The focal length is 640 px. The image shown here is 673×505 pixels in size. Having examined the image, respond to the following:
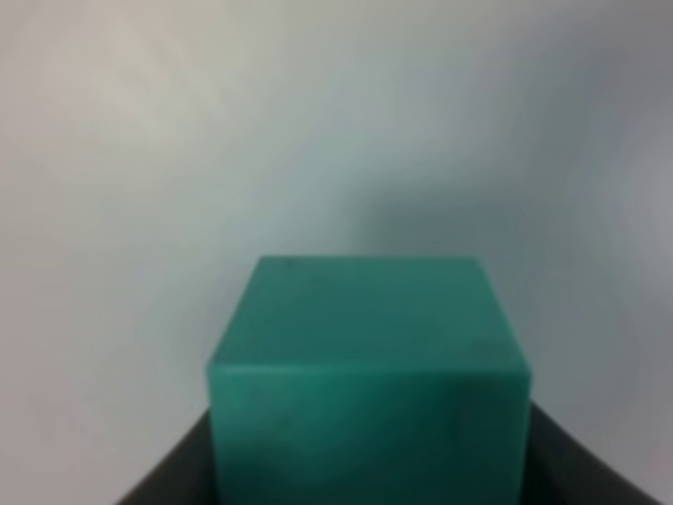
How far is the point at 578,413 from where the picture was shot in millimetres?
106

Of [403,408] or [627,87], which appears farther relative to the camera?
[627,87]

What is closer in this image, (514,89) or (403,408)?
(403,408)

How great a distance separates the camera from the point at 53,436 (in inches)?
7.65

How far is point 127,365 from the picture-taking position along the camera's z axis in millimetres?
189

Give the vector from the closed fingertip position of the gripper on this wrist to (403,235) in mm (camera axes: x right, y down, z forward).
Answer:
(16, -35, 59)

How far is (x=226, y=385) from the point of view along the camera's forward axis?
91 millimetres

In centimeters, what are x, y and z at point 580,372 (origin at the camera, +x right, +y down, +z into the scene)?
(7.3, 3.6, 19.4)

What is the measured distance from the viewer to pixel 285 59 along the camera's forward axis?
0.164m

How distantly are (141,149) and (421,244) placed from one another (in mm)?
80

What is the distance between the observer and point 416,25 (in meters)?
0.162

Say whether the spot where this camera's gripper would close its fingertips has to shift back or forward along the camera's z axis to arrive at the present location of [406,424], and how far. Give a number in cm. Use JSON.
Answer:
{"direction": "back", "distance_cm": 2.8}

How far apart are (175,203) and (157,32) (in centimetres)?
4.4

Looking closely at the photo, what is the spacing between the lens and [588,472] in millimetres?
99

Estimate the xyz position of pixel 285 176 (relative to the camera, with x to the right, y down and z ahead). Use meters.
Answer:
(-0.014, -0.021, 0.173)

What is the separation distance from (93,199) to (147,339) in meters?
0.043

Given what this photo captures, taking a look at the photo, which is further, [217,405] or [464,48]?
[464,48]

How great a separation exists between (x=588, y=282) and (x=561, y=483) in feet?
0.333

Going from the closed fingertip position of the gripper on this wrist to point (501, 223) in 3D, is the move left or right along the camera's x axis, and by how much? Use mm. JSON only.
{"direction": "right", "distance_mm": 43}

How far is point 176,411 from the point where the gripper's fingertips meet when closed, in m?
0.090

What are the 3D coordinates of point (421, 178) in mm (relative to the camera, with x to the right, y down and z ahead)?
(22, -20, 174)

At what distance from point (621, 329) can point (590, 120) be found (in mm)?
63

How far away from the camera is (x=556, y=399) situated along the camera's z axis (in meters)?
0.195

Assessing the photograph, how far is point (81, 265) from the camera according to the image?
179mm

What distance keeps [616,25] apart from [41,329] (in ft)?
0.575
